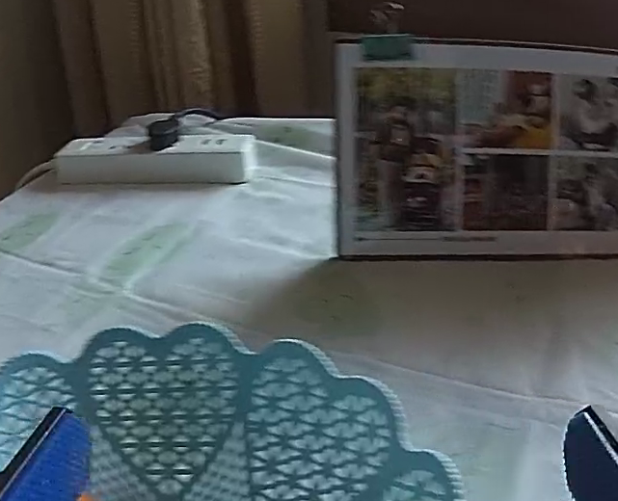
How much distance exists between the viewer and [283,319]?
13.51 inches

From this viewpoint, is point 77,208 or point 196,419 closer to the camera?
point 196,419

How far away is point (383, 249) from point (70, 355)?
0.211 metres

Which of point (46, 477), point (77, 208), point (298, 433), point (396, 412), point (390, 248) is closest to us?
point (46, 477)

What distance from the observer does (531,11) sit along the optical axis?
709 mm

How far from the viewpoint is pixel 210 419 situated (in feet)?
0.808

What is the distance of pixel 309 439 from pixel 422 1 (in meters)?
0.702

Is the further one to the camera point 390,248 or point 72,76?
point 72,76

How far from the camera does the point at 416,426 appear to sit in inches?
10.56

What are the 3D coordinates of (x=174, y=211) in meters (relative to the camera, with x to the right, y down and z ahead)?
(-0.108, -0.031, 0.466)

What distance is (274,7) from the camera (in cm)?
75.7

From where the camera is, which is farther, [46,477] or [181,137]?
[181,137]

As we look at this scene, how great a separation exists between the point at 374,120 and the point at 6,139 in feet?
2.120

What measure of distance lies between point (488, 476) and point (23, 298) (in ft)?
1.013

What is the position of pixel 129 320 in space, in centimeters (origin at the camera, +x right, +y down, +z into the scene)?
(-10.9, 4.2, 34.7)

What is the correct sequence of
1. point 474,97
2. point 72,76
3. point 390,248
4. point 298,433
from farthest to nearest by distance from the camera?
1. point 72,76
2. point 390,248
3. point 474,97
4. point 298,433

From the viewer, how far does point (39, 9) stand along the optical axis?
0.776 metres

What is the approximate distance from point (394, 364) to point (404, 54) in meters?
0.195

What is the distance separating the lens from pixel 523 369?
29.7cm

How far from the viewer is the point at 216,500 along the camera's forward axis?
0.232 m

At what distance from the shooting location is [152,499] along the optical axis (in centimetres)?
23.3

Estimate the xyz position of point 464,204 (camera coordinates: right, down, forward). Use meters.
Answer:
(0.103, -0.030, 0.383)

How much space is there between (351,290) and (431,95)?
0.135 m
